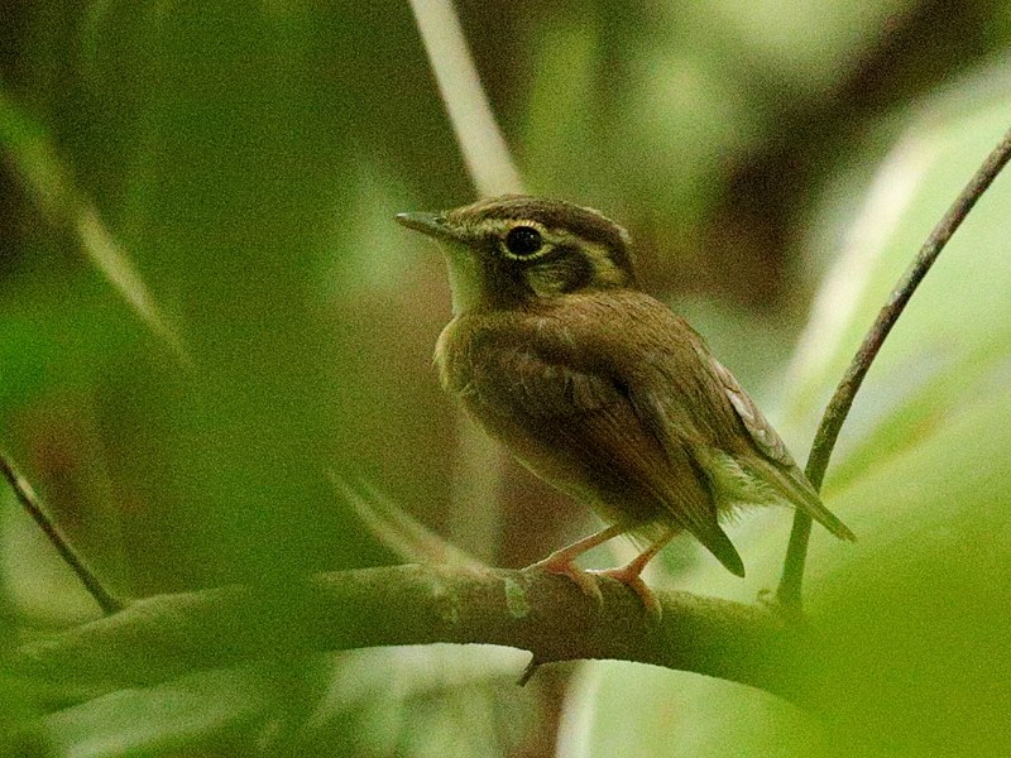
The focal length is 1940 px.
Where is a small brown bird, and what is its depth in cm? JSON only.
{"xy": [602, 384], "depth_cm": 31.1}
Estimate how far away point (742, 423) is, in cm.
30.5
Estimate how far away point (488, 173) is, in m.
0.34
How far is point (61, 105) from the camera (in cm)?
26.0
